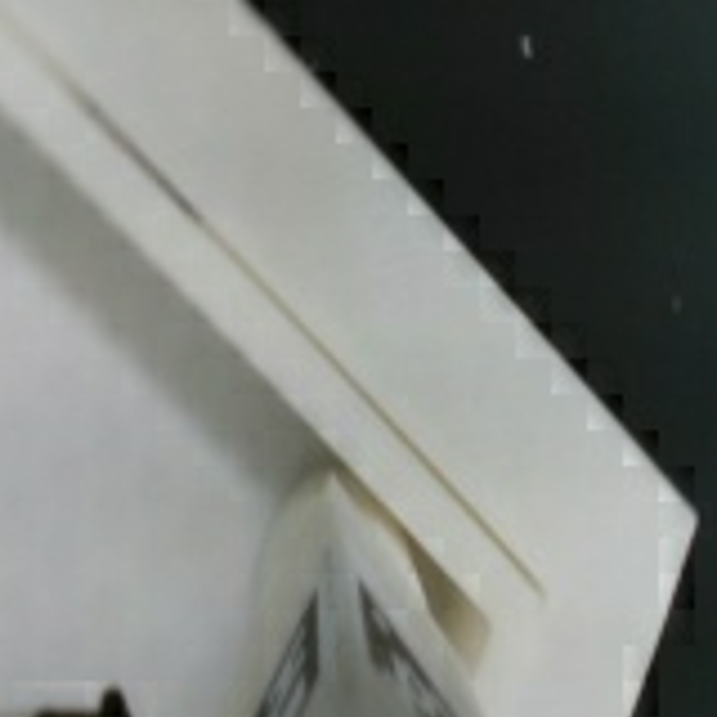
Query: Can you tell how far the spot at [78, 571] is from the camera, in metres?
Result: Around 0.14 m.
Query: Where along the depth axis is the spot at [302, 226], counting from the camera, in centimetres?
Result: Estimated at 12 cm.
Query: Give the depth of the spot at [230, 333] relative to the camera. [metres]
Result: Estimated at 0.11 m.
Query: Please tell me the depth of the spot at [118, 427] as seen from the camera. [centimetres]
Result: Looks like 14 cm.
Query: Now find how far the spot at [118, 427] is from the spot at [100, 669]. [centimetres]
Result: ~3 cm
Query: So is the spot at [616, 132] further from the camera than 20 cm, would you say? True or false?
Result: False.
